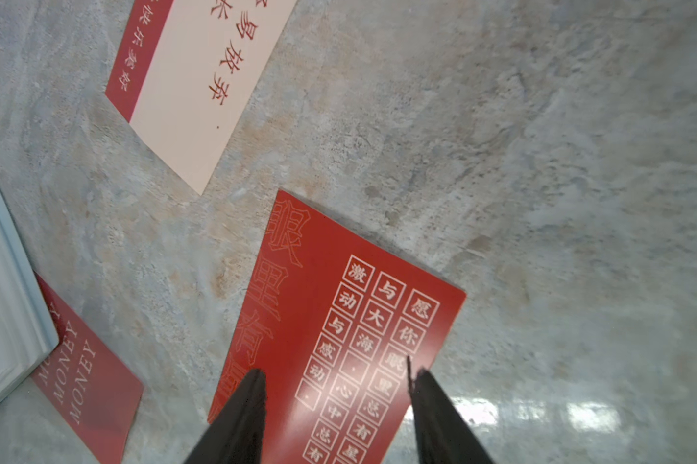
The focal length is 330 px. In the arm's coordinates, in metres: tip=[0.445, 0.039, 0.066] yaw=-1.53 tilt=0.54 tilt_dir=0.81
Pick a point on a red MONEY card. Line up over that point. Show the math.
Red MONEY card: at (343, 311)
Spot straight below the gripper: (394, 313)
Offset right in the image ~ -0.024 m
Offset up in the image ~ -0.003 m
Image right, in the arm's axes = (cos(yaw), sin(yaw)) = (cos(-1.53), sin(-1.53)) = (0.041, -0.999)
Image up, in the arm's axes = (-sin(yaw), cos(yaw)) = (0.999, 0.041)
Move = offset right * image right + offset up * image up = -0.024 * (0.041, -0.999) + (-0.003) * (0.999, 0.041) = (-0.004, 0.024) m
Goal = tip + move = (0.445, 0.039) + (-0.004, 0.024) = (0.441, 0.063) m
Length of the move = sqrt((-0.004)**2 + 0.024**2) = 0.024 m
Lined up to begin with (within 0.02 m)? 0.024 >= 0.02, so no
